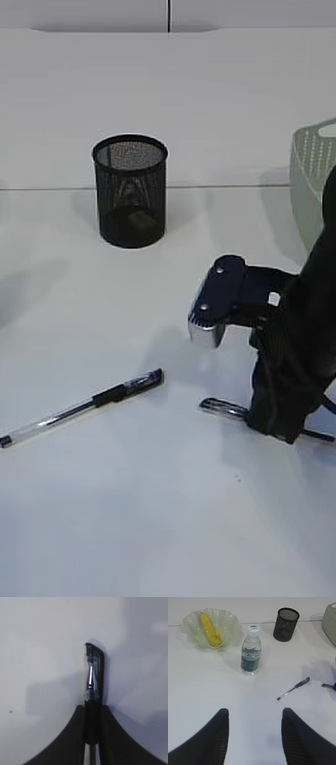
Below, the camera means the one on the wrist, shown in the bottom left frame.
What's the distance to point (98, 613) from the camera position? In inches, please. Answer in a sentence.
Answer:
Point (98, 613) lies at roughly 4.5 inches from the camera.
Checking: how far is point (98, 613) from point (100, 731)? In inches, please. Answer in a sentence.
Answer:
As the crow flies, point (98, 613) to point (100, 731) is 3.0 inches.
Which one is farther, camera-wise: point (100, 731) or point (136, 744)? Answer in a sentence.
Answer:
Of point (100, 731) and point (136, 744), the camera is farther from point (100, 731).
what is distance of point (20, 664) to the camera
In inches, please. Answer in a sentence.
Answer:
In this image, the depth of point (20, 664) is roughly 5.0 inches.
